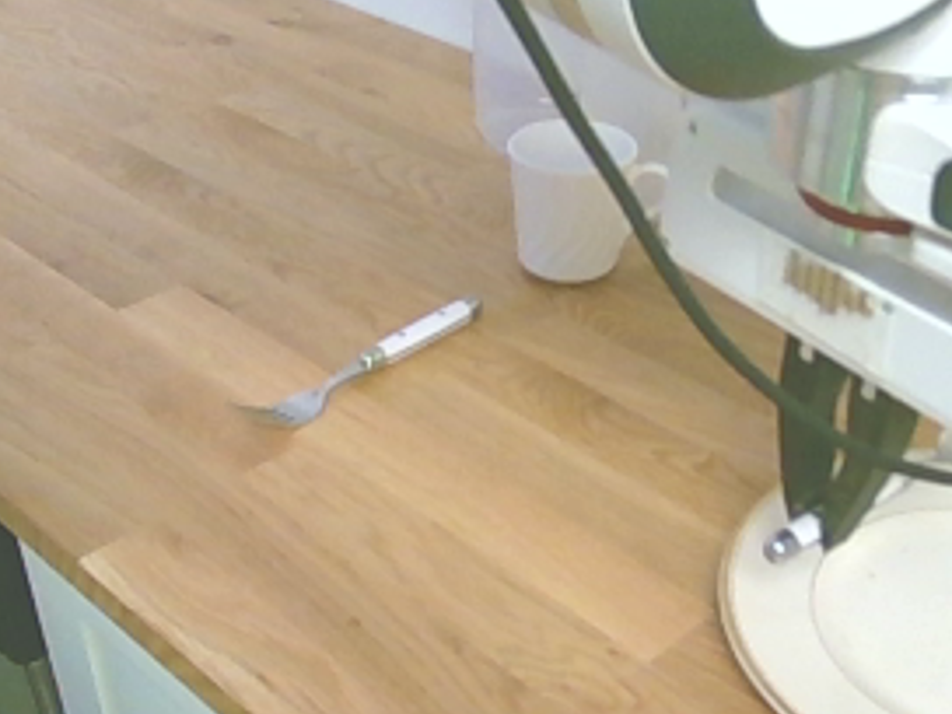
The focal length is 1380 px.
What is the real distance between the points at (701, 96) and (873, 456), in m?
0.154
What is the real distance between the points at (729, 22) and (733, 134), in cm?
17.2
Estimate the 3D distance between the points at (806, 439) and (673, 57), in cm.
23.5
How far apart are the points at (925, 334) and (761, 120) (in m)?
0.100
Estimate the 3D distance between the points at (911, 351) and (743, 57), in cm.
16.5
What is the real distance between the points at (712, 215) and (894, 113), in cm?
12.5
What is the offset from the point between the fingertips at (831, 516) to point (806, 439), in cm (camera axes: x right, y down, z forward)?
-1.6, -3.2, -2.5
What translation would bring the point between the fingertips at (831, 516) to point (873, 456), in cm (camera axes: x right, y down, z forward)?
0.5, -2.3, -4.9
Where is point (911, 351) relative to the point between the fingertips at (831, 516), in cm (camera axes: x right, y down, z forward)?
0.4, -5.8, -10.2
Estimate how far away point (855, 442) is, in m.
0.539
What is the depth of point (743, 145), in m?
0.513
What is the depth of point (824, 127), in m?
0.442
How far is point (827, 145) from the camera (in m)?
0.444
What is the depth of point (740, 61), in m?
0.357
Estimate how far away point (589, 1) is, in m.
0.374
